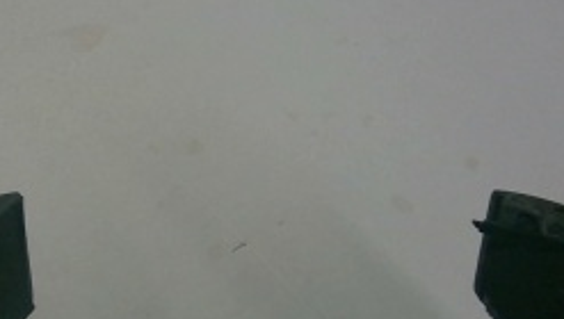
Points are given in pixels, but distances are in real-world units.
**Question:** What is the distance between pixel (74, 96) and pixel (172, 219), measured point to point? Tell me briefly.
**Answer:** About 3.6 inches apart.

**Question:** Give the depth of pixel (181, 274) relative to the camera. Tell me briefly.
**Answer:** 8.5 inches.

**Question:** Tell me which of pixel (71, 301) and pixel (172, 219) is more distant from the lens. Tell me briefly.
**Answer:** It's pixel (172, 219).

